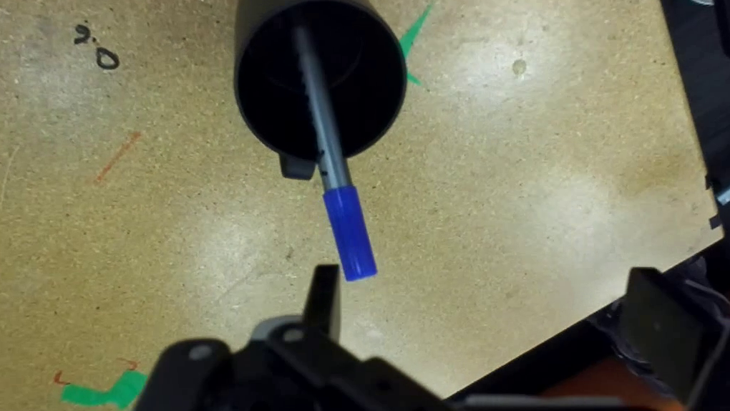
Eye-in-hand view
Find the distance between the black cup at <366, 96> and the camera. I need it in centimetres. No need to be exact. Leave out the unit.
30
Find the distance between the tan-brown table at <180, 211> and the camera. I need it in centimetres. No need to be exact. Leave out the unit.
41
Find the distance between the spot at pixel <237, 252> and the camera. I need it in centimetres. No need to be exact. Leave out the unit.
45
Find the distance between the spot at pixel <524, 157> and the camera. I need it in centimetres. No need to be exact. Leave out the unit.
44
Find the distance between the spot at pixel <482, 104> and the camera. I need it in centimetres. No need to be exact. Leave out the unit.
40
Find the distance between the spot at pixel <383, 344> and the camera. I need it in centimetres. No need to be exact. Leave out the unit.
55
